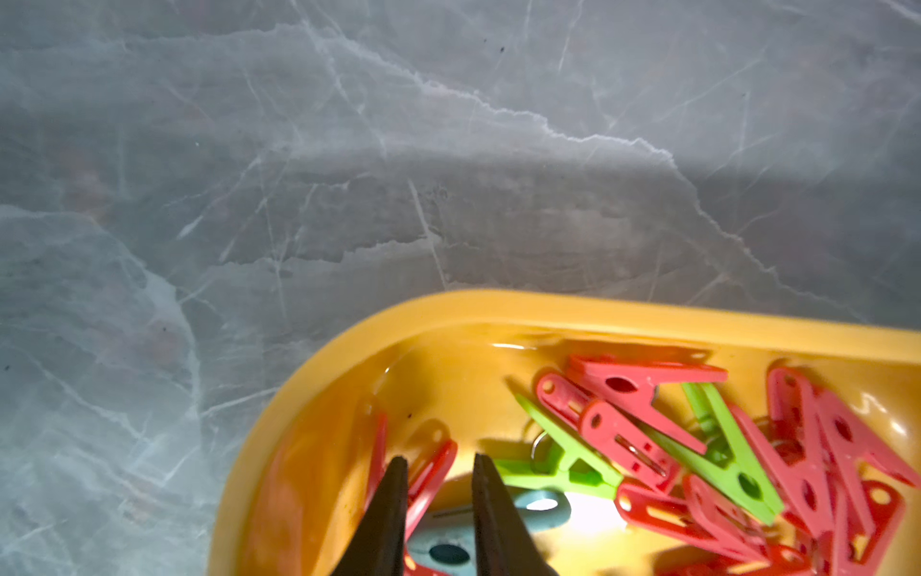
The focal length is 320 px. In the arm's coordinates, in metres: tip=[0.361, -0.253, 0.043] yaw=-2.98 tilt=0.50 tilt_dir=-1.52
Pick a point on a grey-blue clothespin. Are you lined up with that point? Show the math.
Grey-blue clothespin: pixel (448, 550)
Spot straight below the gripper: (442, 443)
Gap right in the image ≈ 0.001 m
Gap up in the image ≈ -0.035 m
Image right, in the arm's axes = (cos(yaw), sin(yaw)) = (cos(-2.98), sin(-2.98)) = (-0.987, -0.161)
Image up, in the arm's axes = (-sin(yaw), cos(yaw)) = (0.161, -0.987)
Move = gap right × image right + gap up × image up = 0.001 × (-0.987, -0.161) + (-0.035) × (0.161, -0.987) = (-0.007, 0.034) m
New position = tip + move = (0.361, -0.253) + (-0.007, 0.034) = (0.354, -0.219) m
Distance to move = √((-0.007)² + 0.034²) = 0.035 m
Lined up (within 0.02 m)? 0.035 ≥ 0.02, so no
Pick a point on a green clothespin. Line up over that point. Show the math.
Green clothespin: pixel (563, 468)
Spot straight below the gripper: (442, 443)
Gap right in the image ≈ 0.040 m
Gap up in the image ≈ -0.005 m
Image right, in the arm's axes = (cos(yaw), sin(yaw)) = (cos(-2.98), sin(-2.98)) = (-0.987, -0.161)
Image up, in the arm's axes = (-sin(yaw), cos(yaw)) = (0.161, -0.987)
Move = gap right × image right + gap up × image up = 0.040 × (-0.987, -0.161) + (-0.005) × (0.161, -0.987) = (-0.040, -0.002) m
New position = tip + move = (0.361, -0.253) + (-0.040, -0.002) = (0.321, -0.255) m
Distance to move = √((-0.040)² + (-0.002)²) = 0.040 m
Lined up already (within 0.02 m)? 0.040 ≥ 0.02, so no
